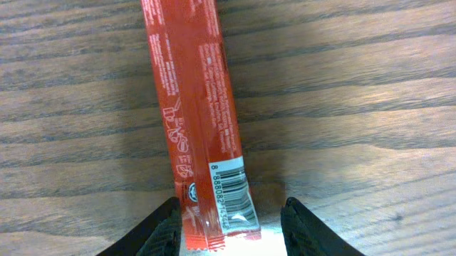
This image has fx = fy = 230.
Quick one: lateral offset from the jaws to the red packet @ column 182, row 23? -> left 1.6 cm
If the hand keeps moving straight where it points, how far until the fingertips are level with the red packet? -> 1.8 cm
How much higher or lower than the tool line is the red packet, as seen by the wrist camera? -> up 7.0 cm
